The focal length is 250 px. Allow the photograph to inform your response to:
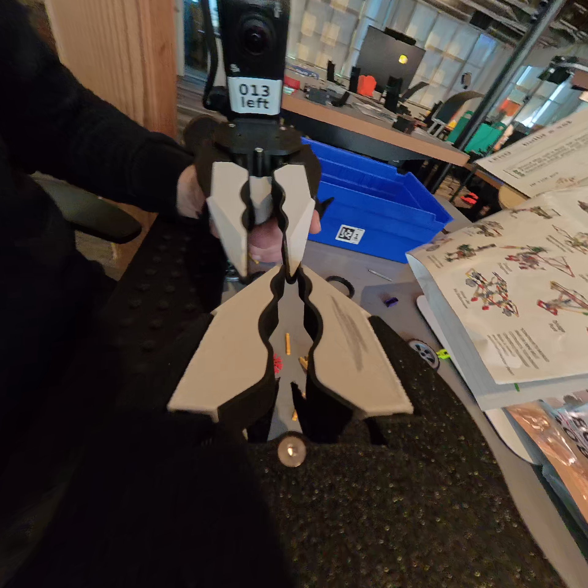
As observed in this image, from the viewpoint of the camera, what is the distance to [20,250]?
174 millimetres

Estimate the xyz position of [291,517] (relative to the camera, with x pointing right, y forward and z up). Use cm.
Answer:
(0.0, 4.3, -3.9)

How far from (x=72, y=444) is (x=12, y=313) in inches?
3.63

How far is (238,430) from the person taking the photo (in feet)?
0.199

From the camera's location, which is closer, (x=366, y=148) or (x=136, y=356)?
(x=136, y=356)

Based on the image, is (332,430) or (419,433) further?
(332,430)

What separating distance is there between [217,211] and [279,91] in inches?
4.68

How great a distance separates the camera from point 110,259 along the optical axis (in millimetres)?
1046

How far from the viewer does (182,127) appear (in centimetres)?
254.7

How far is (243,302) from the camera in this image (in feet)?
0.337

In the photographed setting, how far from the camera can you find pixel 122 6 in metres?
0.444

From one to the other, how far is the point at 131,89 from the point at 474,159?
8.167 feet

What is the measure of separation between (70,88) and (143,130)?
69mm

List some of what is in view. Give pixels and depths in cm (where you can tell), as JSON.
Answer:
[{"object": "open instruction booklet", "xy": [509, 286], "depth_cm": 19.7}, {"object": "blue bin", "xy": [382, 203], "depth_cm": 36.2}, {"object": "small wheel", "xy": [424, 353]}, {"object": "yellow rod", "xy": [288, 343], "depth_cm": 26.0}]

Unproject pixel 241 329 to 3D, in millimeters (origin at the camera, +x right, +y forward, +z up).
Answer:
(-19, 89, -13)

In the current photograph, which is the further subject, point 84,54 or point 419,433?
point 84,54

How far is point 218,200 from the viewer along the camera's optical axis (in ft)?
0.527

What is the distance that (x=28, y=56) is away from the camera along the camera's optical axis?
8.72 inches
